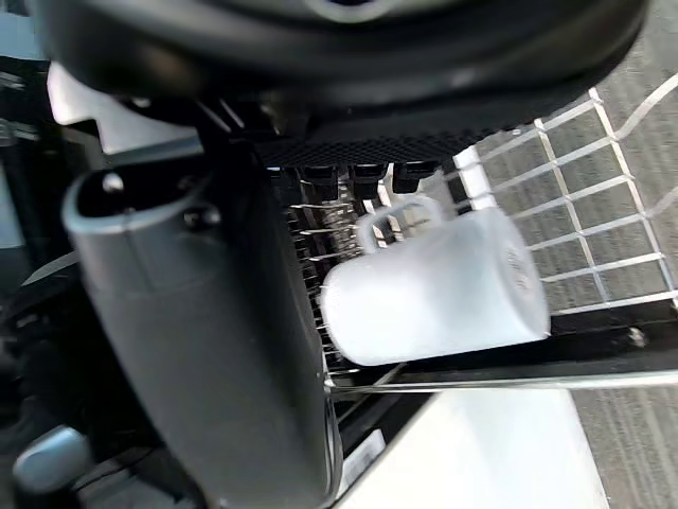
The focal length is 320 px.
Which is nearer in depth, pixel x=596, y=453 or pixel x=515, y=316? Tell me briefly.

The nearer to the camera, of pixel x=596, y=453 and pixel x=515, y=316, is pixel x=515, y=316.

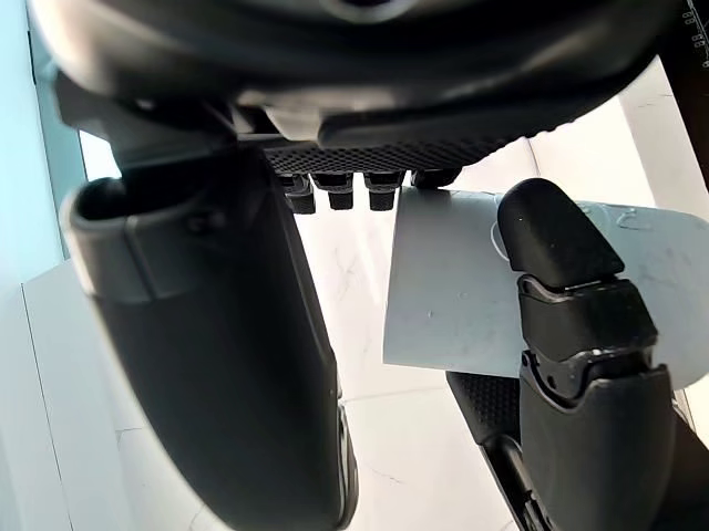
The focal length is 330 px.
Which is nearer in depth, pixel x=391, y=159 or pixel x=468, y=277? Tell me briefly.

The nearer to the camera, of pixel x=391, y=159 and pixel x=468, y=277, is pixel x=391, y=159.

